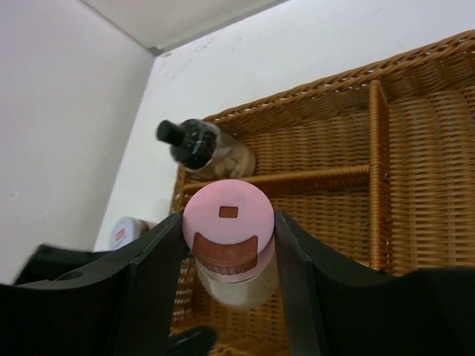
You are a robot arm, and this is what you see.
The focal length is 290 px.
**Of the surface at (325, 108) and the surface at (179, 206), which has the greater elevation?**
The surface at (179, 206)

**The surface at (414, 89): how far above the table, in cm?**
2.0 centimetres

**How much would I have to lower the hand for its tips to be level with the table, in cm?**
19.9 centimetres

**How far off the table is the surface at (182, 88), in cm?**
0.0 centimetres

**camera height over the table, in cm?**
31.0 centimetres

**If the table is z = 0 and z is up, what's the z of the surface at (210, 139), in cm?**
10.2 centimetres

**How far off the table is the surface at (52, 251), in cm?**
22.0 centimetres

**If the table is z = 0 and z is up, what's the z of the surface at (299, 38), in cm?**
0.0 centimetres

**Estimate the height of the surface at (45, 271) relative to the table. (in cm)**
22.3 centimetres

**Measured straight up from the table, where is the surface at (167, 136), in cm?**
14.5 centimetres

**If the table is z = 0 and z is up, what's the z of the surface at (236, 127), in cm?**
3.8 centimetres

